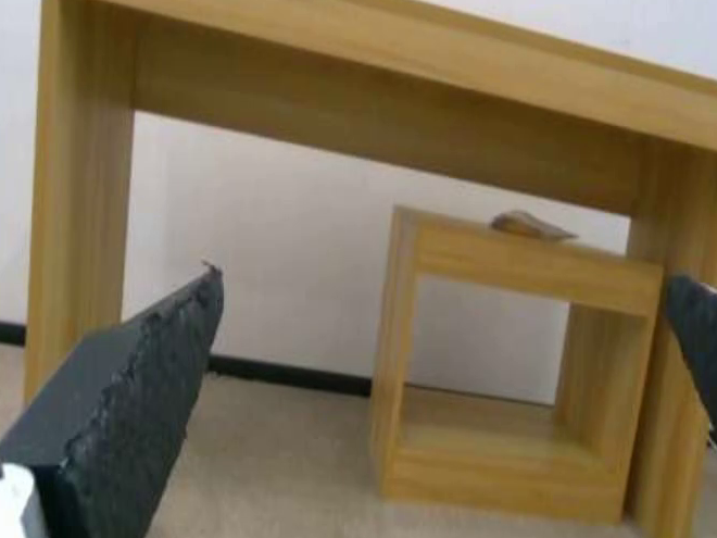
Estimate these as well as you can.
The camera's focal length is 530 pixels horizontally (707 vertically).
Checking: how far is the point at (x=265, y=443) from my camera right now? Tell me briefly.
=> Around 130 cm.
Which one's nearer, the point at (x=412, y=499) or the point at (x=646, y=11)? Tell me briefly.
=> The point at (x=412, y=499) is closer to the camera.
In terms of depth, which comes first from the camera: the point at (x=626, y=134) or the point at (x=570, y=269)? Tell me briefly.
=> The closer one is the point at (x=570, y=269).
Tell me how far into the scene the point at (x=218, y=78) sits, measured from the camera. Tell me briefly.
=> Roughly 127 cm.
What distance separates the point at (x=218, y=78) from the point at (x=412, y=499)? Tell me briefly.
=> approx 86 cm
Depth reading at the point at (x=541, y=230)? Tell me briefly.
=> That's 125 cm.
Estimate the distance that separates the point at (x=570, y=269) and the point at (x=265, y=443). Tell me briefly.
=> Straight line: 79 cm.
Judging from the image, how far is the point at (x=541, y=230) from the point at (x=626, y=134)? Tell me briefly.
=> About 34 cm, straight-line.
